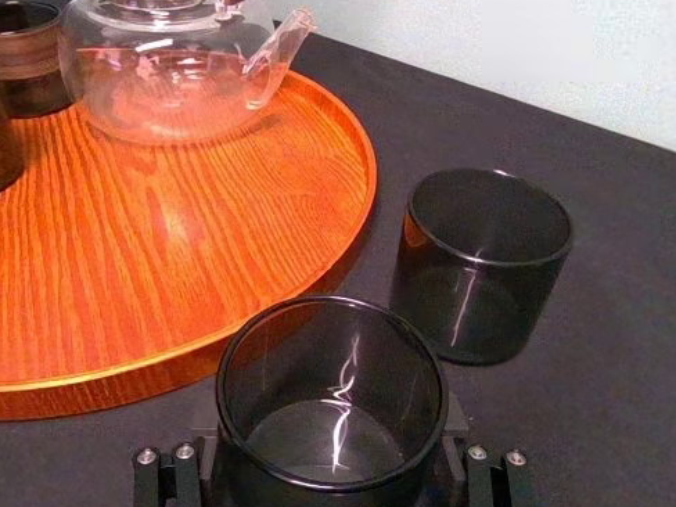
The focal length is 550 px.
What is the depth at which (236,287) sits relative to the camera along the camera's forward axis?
0.834 ft

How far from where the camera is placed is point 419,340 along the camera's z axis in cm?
18.0

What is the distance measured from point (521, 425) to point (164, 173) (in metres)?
0.236

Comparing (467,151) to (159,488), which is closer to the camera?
(159,488)

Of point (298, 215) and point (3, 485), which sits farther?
point (298, 215)

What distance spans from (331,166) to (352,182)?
20 millimetres

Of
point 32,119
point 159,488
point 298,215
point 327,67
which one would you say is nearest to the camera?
point 159,488

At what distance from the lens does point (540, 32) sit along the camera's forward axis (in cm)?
41.3

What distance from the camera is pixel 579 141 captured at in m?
0.388

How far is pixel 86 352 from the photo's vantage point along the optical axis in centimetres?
21.9

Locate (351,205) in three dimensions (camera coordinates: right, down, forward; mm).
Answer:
(7, -27, 307)

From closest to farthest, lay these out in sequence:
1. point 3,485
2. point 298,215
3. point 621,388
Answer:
point 3,485
point 621,388
point 298,215

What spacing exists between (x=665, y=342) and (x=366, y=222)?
14.8cm

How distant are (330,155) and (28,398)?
0.222 m

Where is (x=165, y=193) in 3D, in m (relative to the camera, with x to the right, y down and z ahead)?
(-0.099, -0.035, 0.308)

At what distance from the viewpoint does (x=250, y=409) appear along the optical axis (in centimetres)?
18.9

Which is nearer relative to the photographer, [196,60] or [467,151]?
[196,60]

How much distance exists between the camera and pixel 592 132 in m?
0.400

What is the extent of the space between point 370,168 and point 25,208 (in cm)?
19.4

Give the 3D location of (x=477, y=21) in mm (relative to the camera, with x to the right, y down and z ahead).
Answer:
(111, -186, 438)

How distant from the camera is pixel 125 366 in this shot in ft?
0.639

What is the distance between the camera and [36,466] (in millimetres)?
186

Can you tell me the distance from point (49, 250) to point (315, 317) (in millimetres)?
159
